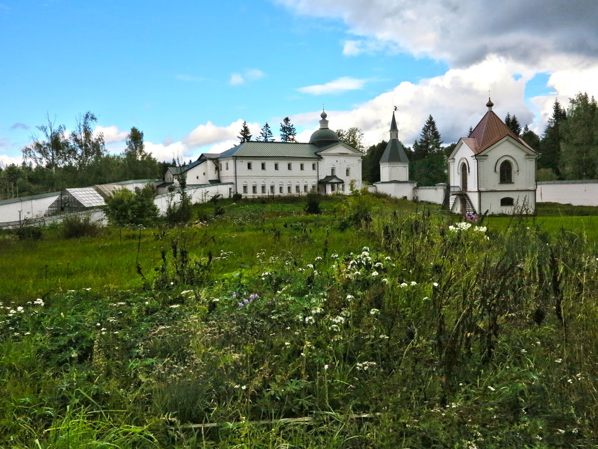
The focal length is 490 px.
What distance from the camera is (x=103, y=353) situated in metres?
3.85

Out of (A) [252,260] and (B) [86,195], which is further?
(B) [86,195]

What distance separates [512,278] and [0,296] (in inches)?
242

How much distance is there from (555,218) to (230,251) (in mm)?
13477

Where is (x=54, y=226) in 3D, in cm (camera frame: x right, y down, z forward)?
(-875, 7, 1779)

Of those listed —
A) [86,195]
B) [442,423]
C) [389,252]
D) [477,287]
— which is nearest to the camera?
[442,423]

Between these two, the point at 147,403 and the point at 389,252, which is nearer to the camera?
the point at 147,403

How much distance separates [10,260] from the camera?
9.64m

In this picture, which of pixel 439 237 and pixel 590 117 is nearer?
pixel 439 237

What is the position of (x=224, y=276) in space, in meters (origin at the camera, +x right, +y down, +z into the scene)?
(-1.03, 0.73, 6.88)

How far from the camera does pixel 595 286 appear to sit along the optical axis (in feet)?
16.5

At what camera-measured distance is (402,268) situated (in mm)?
6088

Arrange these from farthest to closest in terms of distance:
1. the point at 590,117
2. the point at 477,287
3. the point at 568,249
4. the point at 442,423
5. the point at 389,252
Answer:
1. the point at 590,117
2. the point at 389,252
3. the point at 568,249
4. the point at 477,287
5. the point at 442,423

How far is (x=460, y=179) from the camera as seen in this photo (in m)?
33.3

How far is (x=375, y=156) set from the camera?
70.8 metres

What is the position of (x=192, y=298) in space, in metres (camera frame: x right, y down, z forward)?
(-1.14, 0.79, 5.31)

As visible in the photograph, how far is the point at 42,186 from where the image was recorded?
3982 cm

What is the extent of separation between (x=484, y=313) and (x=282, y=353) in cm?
176

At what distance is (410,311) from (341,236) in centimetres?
646

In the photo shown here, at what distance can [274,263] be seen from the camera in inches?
299

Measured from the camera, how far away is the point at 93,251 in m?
10.8

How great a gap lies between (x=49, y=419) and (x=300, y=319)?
1881mm

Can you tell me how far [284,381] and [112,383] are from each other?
1.13 meters
